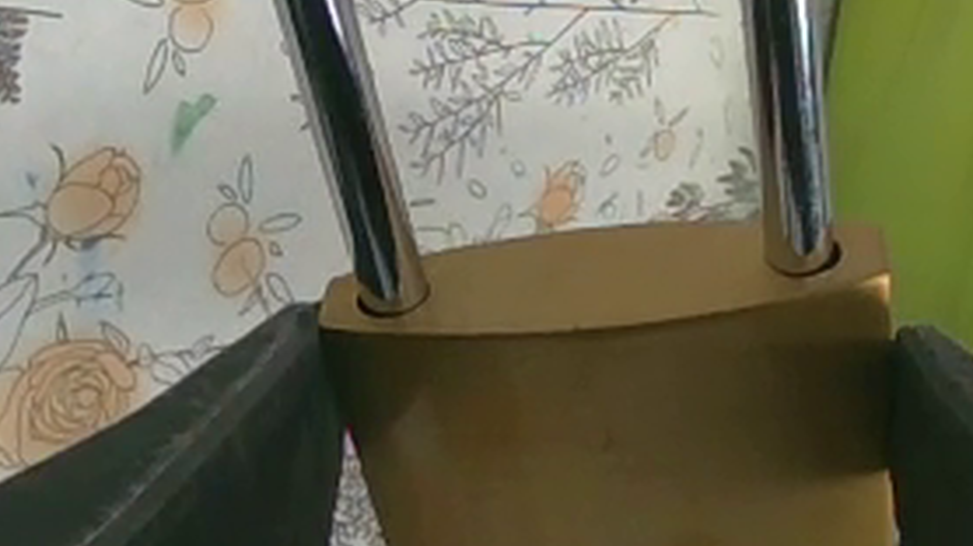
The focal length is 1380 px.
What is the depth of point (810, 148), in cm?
12.5
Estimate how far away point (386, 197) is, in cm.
13.1
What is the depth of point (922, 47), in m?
0.43
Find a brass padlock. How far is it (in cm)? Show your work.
Location: (621, 432)
Edges: (312, 117), (812, 26)
Size in the image = √((812 - 312)² + (117 - 26)²) = 508 px
True size ≈ 4.5 cm
Depth = focal length × true size / size in the image = 1380 × 4.5 / 508 = 12.2 cm
